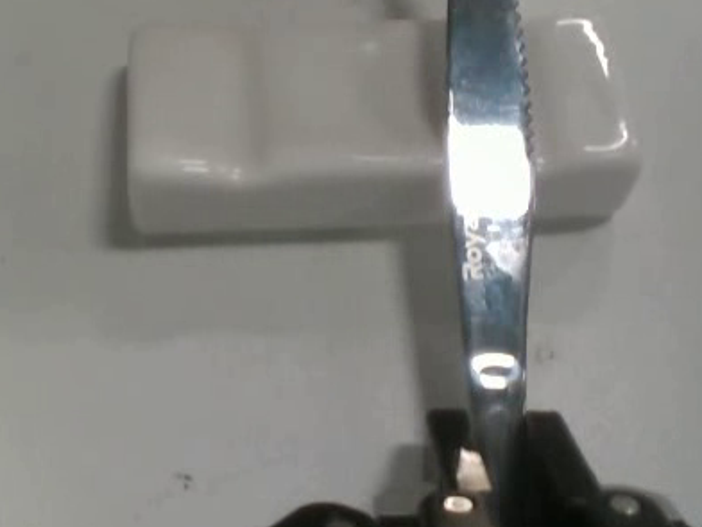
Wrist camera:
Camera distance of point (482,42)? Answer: 19.8 centimetres
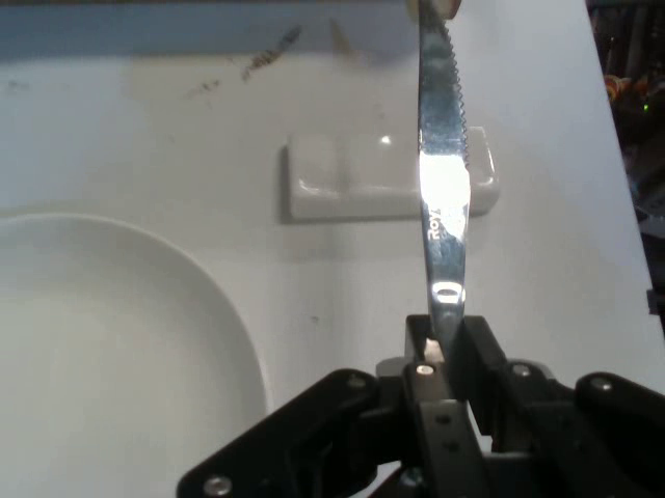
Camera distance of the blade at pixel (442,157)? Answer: 18.3 centimetres
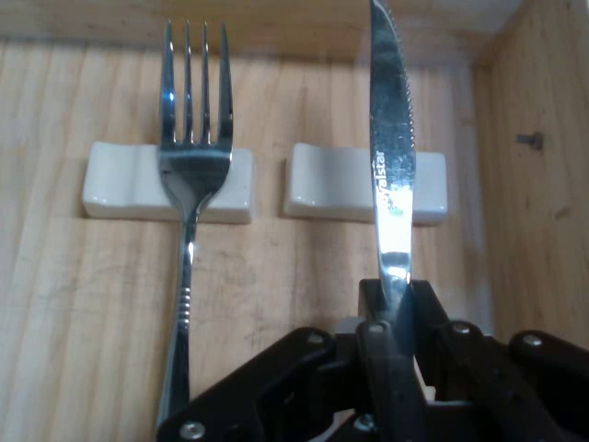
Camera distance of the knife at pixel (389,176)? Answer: 17.8 centimetres
